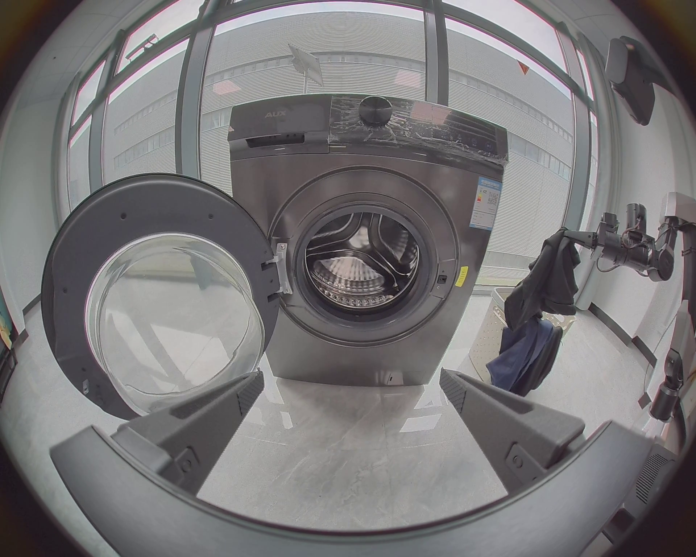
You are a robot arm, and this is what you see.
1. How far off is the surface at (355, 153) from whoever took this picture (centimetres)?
30.9
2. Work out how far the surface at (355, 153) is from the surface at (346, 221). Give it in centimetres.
33.8
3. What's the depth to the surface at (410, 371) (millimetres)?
589
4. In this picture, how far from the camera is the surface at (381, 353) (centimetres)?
54.5
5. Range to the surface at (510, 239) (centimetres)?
116.6
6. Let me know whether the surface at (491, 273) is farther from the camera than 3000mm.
No
